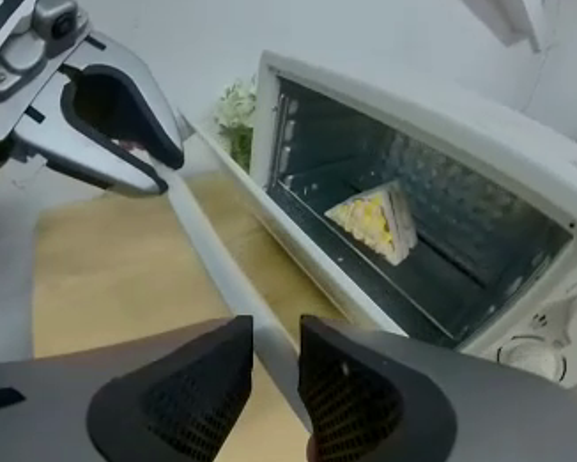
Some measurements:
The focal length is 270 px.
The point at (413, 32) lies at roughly 66.1 centimeters from the camera.
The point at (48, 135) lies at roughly 10.9 centimeters from the camera.
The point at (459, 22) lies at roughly 77.4 centimeters from the camera.
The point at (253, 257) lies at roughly 40.2 centimeters from the camera.
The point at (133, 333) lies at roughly 28.3 centimeters from the camera.
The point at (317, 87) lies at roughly 23.9 centimeters from the camera.
